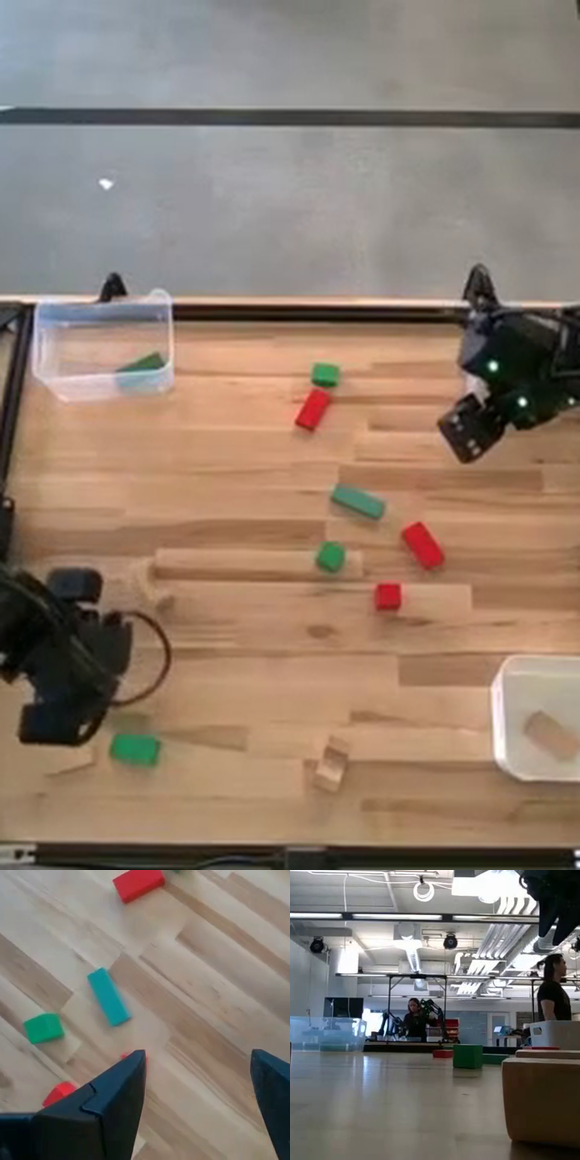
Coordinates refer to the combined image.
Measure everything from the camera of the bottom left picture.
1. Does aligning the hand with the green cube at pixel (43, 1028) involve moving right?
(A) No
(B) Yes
(A) No
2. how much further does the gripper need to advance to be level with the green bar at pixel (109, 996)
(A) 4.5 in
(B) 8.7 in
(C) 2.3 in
(B) 8.7 in
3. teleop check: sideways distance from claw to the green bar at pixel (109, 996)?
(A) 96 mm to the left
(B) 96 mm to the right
(A) 96 mm to the left
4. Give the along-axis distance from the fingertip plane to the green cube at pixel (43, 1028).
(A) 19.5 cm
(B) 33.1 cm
(A) 19.5 cm
